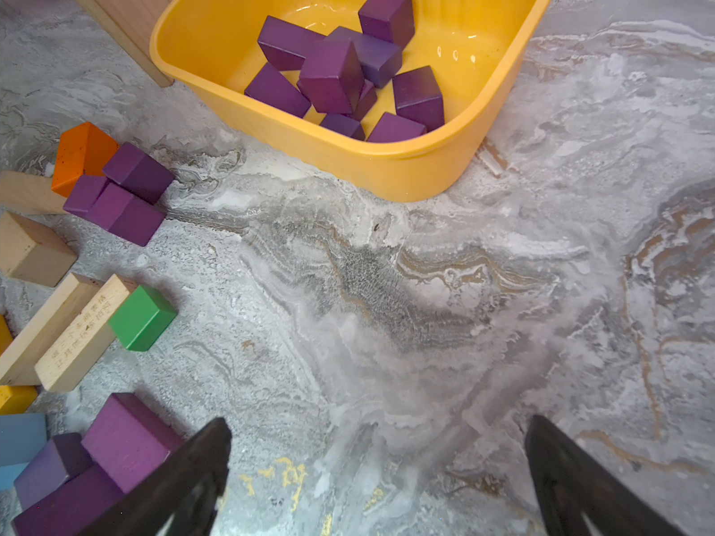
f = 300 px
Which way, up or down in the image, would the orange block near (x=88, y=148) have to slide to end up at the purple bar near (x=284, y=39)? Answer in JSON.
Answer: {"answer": "up"}
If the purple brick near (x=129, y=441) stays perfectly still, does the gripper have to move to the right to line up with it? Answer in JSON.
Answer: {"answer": false}
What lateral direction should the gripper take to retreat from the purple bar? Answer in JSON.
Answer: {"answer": "right"}
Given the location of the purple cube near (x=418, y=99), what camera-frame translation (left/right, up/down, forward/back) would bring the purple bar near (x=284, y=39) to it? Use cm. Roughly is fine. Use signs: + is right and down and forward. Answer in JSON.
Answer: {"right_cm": 10, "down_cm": 7, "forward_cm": -5}
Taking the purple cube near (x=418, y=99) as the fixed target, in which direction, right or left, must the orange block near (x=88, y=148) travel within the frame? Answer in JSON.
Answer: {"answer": "right"}
